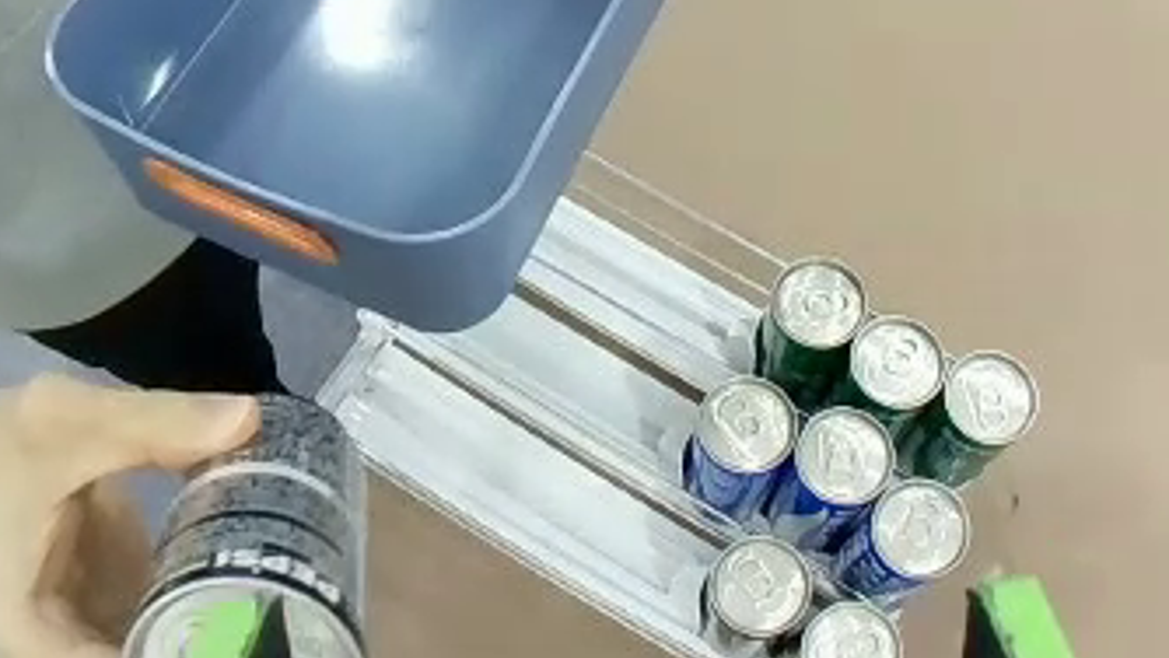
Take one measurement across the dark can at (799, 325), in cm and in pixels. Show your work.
True size: about 4.6 cm
Opposite edges: (768, 312), (848, 347)
Apparent size = sqrt((848 - 768)^2 + (347 - 312)^2) = 87 px
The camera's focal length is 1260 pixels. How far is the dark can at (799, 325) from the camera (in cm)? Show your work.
Distance = focal length * true size / apparent size = 1260 * 4.6 / 87 = 66.6 cm
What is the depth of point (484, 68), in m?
0.590
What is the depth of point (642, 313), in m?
0.804
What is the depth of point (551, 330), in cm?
79.7
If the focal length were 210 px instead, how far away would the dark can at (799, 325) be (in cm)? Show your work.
Distance = focal length * true size / apparent size = 210 * 4.6 / 87 = 11.1 cm
